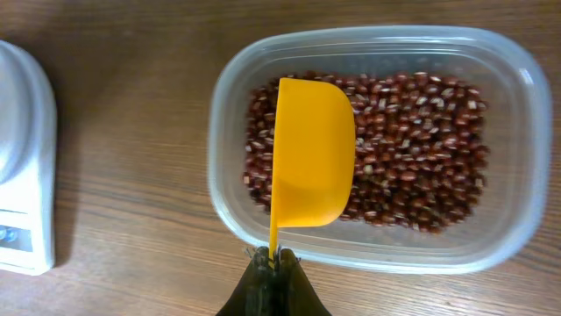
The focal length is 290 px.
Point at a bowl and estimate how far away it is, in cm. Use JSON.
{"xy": [472, 53], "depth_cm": 13.3}
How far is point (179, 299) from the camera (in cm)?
24.7
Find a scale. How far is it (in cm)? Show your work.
Position in the image: (28, 112)
Endpoints: (28, 53), (28, 274)
Apparent size = 274 − 53 = 221 px
True size ≈ 21.0 cm
Depth = focal length × true size / apparent size = 290 × 21.0 / 221 = 27.6 cm
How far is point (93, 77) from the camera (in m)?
0.273
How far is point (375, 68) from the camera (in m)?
0.164
